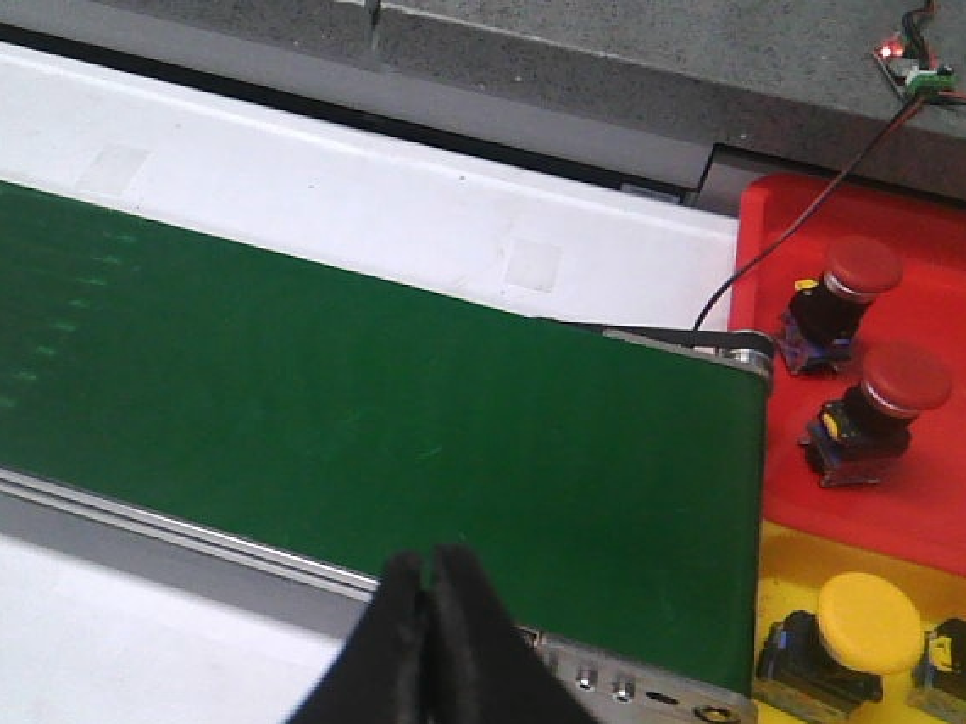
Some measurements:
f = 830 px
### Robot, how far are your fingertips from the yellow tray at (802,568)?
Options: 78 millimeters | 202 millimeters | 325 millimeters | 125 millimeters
325 millimeters

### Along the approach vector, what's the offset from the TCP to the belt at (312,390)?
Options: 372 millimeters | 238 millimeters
238 millimeters

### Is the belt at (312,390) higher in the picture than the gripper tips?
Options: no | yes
yes

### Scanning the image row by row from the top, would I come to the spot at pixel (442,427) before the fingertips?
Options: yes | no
yes

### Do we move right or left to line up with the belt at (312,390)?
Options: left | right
left

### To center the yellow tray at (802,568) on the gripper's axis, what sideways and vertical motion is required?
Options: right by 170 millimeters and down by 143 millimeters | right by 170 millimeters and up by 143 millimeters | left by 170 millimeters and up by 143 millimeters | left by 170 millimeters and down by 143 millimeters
right by 170 millimeters and down by 143 millimeters

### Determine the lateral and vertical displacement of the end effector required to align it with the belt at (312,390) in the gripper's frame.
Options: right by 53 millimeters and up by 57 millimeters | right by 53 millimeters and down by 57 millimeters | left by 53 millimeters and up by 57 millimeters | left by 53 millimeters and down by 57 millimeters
left by 53 millimeters and down by 57 millimeters

